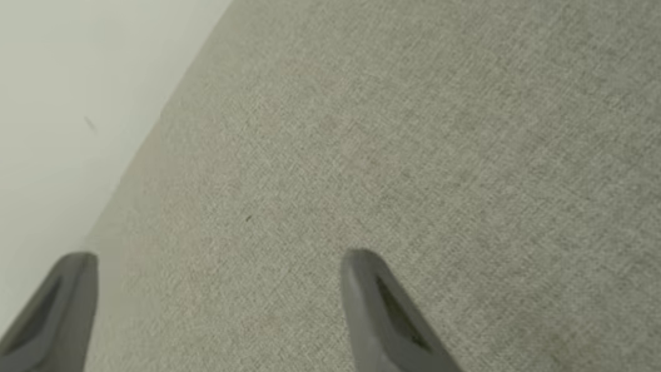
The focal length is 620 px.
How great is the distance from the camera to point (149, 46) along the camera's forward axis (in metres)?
0.541

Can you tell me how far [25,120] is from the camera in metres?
0.527

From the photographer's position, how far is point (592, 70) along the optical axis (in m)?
0.167

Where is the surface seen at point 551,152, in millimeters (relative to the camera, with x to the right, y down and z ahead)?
(55, -8, 165)

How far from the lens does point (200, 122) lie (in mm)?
328

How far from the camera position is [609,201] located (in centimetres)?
15.0

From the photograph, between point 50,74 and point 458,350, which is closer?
point 458,350

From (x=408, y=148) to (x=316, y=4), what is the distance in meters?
0.114

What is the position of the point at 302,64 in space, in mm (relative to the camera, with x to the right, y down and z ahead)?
(-12, -52, 268)

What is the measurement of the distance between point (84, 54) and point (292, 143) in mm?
352

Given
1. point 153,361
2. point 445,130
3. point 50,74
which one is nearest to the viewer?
point 445,130

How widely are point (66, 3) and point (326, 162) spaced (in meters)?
0.377

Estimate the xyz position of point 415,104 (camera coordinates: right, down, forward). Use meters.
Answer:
(0.027, -0.026, 0.205)

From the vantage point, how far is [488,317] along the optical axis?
0.520 ft

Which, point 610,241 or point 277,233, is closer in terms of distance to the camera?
point 610,241

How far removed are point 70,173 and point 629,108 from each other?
0.520m

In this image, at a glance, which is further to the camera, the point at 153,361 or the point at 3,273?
the point at 3,273

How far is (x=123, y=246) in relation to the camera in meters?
0.338

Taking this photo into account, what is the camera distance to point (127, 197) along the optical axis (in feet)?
1.236

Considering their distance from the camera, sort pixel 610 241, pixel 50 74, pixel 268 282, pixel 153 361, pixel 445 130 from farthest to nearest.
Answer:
pixel 50 74 → pixel 153 361 → pixel 268 282 → pixel 445 130 → pixel 610 241

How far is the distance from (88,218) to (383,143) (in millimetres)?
467

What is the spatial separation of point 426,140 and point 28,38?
42.8cm

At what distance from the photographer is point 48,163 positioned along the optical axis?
55.3cm
